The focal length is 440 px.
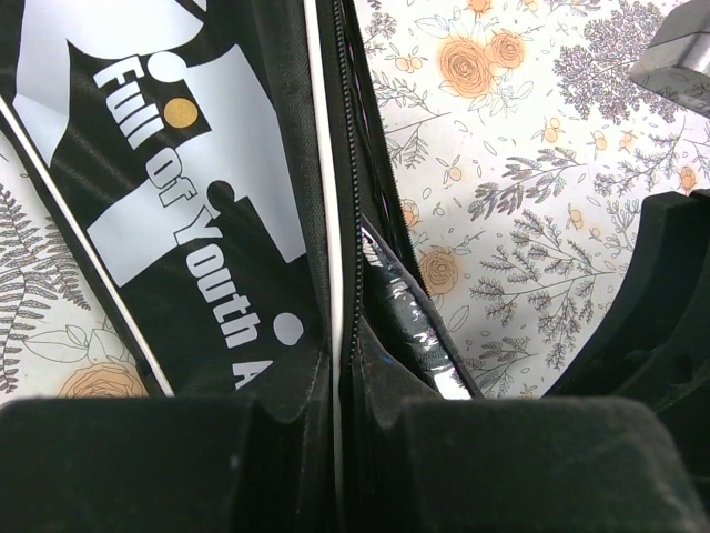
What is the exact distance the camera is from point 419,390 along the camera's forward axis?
85 millimetres

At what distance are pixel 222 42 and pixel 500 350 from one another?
224mm

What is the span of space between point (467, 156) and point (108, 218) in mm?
211

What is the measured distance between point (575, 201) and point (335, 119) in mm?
247

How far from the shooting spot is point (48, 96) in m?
0.190

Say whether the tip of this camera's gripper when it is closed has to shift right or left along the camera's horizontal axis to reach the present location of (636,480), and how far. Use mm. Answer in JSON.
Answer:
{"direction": "right", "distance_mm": 22}

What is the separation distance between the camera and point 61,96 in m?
0.189

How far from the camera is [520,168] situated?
29.4cm

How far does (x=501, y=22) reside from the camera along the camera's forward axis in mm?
306

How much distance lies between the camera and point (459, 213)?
272 mm

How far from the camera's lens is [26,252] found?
0.194 m

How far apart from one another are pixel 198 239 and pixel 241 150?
41 mm

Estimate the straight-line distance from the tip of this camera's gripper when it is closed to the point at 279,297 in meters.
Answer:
0.038

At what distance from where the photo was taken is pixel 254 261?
179 mm

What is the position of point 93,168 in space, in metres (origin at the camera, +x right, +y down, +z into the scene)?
(-0.110, -0.045, 0.188)

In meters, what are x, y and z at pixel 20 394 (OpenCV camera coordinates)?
(-0.141, 0.054, 0.186)

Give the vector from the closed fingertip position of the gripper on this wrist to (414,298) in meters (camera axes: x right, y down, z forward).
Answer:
(0.028, -0.007, 0.024)

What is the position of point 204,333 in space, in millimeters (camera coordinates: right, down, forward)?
(-60, 27, 184)

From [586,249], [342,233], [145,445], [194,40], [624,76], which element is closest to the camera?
[145,445]

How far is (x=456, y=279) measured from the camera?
26.5cm

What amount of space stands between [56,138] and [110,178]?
32 mm

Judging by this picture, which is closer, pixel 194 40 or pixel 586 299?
pixel 194 40

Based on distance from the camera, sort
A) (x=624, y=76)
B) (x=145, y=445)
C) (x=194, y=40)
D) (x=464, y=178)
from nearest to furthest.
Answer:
(x=145, y=445) < (x=194, y=40) < (x=464, y=178) < (x=624, y=76)

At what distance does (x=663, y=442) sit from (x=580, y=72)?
36.9cm

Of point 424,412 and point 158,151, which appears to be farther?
point 158,151

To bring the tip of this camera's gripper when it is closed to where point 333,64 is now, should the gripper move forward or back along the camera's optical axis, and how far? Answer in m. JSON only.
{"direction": "back", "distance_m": 0.026}

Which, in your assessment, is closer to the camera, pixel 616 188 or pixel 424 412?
pixel 424 412
